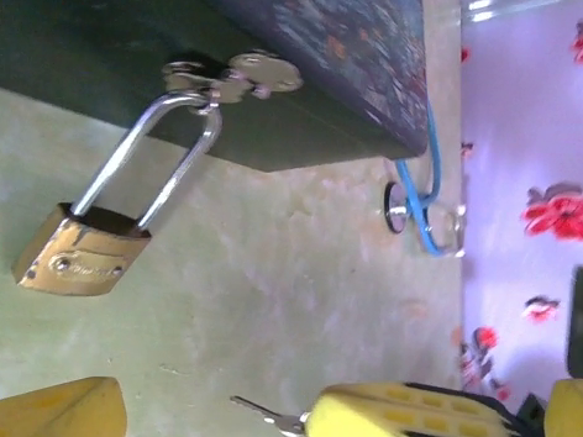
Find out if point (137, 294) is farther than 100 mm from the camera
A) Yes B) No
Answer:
A
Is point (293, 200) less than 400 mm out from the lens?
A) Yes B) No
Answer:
A
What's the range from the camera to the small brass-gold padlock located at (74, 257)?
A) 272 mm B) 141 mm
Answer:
B
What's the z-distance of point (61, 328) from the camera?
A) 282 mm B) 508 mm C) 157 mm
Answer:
C
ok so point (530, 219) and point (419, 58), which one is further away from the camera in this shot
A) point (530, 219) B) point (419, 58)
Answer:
A
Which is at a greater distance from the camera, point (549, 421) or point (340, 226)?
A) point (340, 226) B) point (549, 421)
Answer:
A
